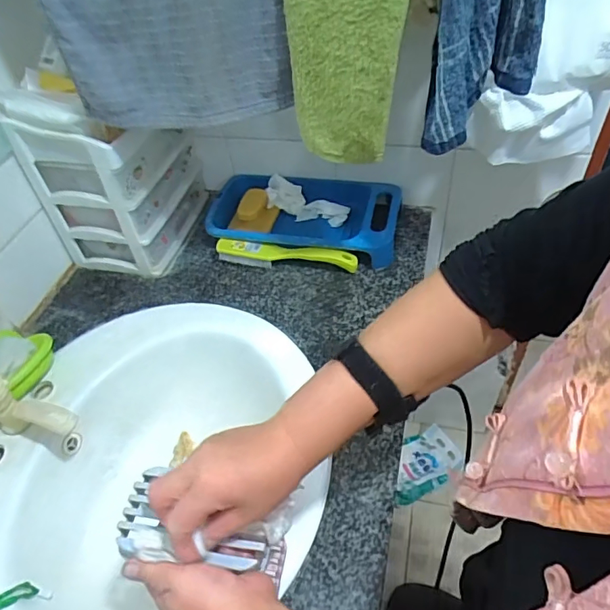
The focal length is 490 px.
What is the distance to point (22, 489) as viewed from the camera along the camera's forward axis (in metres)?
0.59

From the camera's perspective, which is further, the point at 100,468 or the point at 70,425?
the point at 100,468

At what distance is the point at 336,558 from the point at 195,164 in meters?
0.70

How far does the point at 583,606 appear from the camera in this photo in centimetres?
17.5

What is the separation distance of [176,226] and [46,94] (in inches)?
11.09

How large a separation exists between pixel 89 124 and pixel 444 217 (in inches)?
23.91

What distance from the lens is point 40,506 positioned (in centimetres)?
59.4

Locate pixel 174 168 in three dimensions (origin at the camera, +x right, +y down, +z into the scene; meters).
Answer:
(-0.227, -0.237, 0.849)

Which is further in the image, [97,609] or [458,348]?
[97,609]

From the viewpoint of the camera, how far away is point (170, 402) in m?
0.73

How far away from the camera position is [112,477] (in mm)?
685

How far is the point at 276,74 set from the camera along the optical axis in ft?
1.83

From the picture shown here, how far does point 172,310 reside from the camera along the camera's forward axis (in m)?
0.77

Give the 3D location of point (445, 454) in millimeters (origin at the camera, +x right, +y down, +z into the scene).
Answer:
(386, 410, 1343)

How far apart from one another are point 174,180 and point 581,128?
0.62m

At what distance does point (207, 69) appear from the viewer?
0.55 m

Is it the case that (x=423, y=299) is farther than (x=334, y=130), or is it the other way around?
(x=334, y=130)

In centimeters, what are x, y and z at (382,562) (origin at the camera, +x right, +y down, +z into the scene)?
(7.9, 26.3, 50.0)

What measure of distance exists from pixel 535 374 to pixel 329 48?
0.38 meters

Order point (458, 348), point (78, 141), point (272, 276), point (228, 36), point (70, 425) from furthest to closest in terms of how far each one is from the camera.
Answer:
1. point (272, 276)
2. point (78, 141)
3. point (70, 425)
4. point (228, 36)
5. point (458, 348)

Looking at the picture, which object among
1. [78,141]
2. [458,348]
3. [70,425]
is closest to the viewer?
[458,348]

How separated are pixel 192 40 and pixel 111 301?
17.05 inches

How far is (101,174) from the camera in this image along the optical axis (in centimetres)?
70.5
